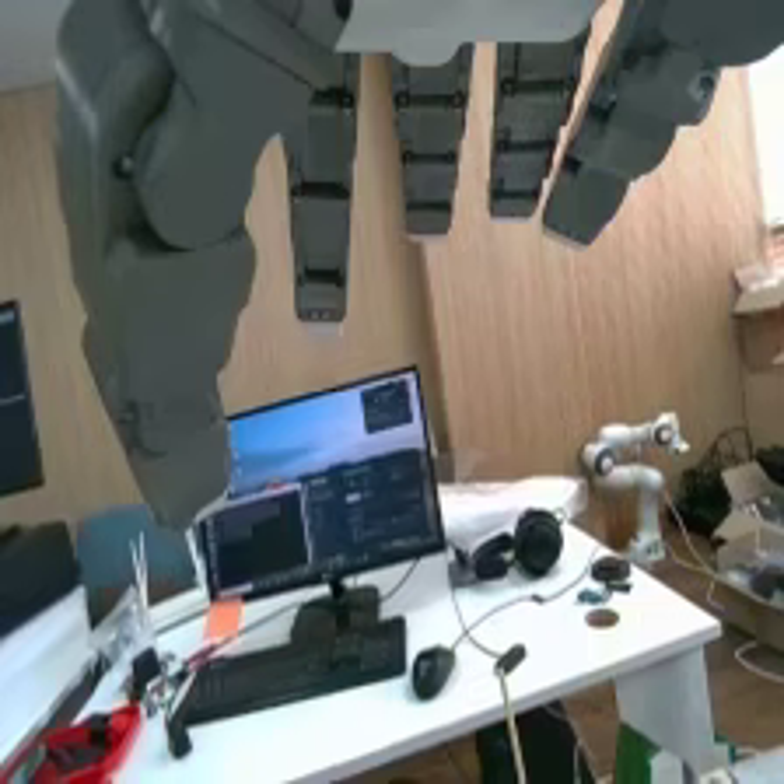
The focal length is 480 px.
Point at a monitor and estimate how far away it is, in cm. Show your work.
Location: (330, 484)
Opposite edges: (229, 502), (428, 465)
Size in the image = √((428 - 229)² + (502 - 465)²) = 202 px
True size ≈ 45.2 cm
Distance = focal length × true size / size in the image = 480 × 45.2 / 202 = 107.4 cm
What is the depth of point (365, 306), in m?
2.79
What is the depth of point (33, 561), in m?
1.10
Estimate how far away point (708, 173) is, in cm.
289.7
